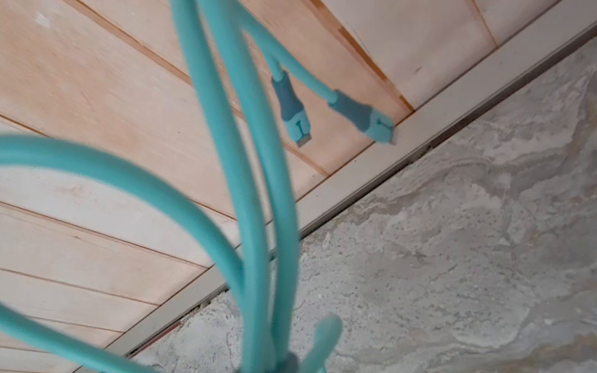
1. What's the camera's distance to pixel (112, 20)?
It's 16.6 cm away.
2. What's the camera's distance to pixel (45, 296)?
It's 31.8 cm away.
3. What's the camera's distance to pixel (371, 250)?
It's 22.2 cm away.
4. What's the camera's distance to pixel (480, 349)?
It's 17.3 cm away.
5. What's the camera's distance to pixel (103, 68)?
It's 18.0 cm away.
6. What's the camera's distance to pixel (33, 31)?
It's 16.1 cm away.
